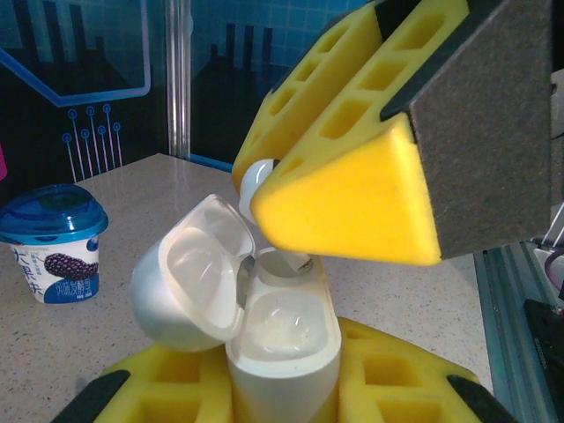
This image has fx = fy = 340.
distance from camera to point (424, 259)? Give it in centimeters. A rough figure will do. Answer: 7 cm
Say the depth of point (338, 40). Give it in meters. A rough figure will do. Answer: 0.10 m
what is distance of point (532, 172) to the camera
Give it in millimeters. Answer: 70 mm
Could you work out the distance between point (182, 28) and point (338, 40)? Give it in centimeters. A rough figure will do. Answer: 76 cm
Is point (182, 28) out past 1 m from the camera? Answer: No
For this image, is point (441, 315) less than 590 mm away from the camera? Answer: Yes
